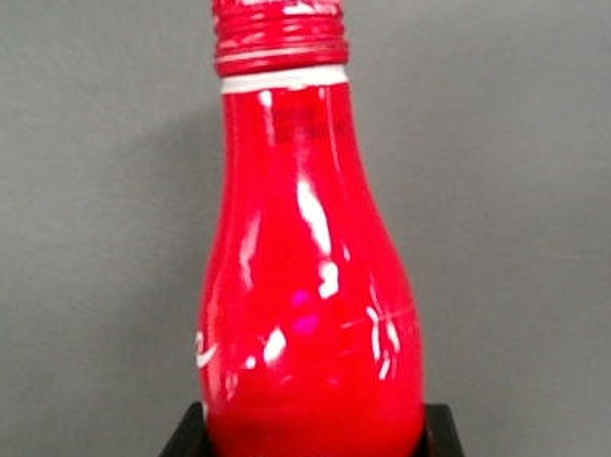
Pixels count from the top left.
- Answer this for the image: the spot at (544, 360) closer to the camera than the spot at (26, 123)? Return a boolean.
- False
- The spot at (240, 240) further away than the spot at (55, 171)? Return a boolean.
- False
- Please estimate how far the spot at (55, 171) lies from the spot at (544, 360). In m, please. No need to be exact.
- 0.20 metres
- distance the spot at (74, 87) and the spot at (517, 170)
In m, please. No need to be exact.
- Best guess: 0.16 metres.
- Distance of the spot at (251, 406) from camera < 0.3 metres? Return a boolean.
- True
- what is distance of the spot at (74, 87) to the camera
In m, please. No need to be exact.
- 0.21 metres or so.
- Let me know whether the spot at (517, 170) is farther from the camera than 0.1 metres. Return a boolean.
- True
